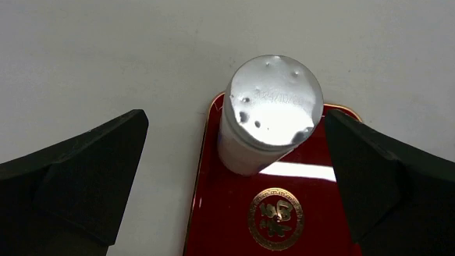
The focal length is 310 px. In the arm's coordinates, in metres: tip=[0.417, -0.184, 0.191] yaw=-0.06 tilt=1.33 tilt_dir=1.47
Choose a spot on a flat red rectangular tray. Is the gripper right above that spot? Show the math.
Flat red rectangular tray: pixel (227, 235)
Going straight down, the gripper lands at: (227, 134)
Offset right in the picture ≈ 0.017 m
Offset up in the picture ≈ -0.055 m
Picture right, in the arm's axes = (cos(yaw), sin(yaw)) = (cos(-0.06), sin(-0.06)) = (0.998, -0.060)
Picture up, in the arm's axes = (-sin(yaw), cos(yaw)) = (0.060, 0.998)
Move = offset right × picture right + offset up × picture up = 0.017 × (0.998, -0.060) + (-0.055) × (0.060, 0.998) = (0.014, -0.056) m
Target = tip + move = (0.417, -0.184) + (0.014, -0.056) = (0.431, -0.240) m
Distance to move = √(0.014² + (-0.056)²) = 0.058 m
Lined up (within 0.02 m)? 0.058 ≥ 0.02, so no
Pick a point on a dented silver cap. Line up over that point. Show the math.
Dented silver cap: pixel (275, 101)
Going straight down, the gripper lands at: (227, 134)
Offset right in the picture ≈ 0.025 m
Offset up in the picture ≈ 0.017 m
Picture right, in the arm's axes = (cos(yaw), sin(yaw)) = (cos(-0.06), sin(-0.06)) = (0.998, -0.060)
Picture up, in the arm's axes = (-sin(yaw), cos(yaw)) = (0.060, 0.998)
Move = offset right × picture right + offset up × picture up = 0.025 × (0.998, -0.060) + 0.017 × (0.060, 0.998) = (0.026, 0.015) m
Target = tip + move = (0.417, -0.184) + (0.026, 0.015) = (0.443, -0.169) m
Distance to move = √(0.026² + 0.015²) = 0.030 m
Lined up already (within 0.02 m)? 0.030 ≥ 0.02, so no
